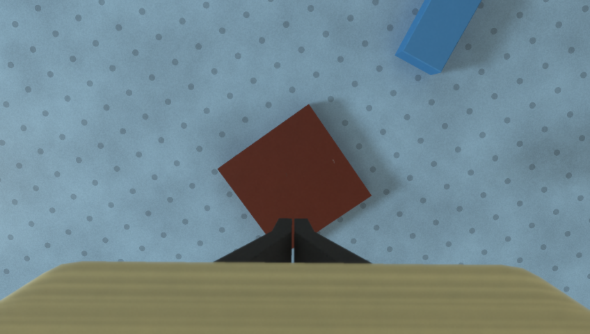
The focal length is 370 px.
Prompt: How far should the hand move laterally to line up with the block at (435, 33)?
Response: Right by 7.3cm

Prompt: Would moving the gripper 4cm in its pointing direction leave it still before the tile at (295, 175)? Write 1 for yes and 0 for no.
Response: 1

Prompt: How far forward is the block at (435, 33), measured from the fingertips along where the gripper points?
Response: About 4.3cm

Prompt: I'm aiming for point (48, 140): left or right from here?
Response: Left

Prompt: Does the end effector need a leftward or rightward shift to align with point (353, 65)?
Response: Right

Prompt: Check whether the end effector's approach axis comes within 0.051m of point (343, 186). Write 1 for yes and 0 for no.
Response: 1

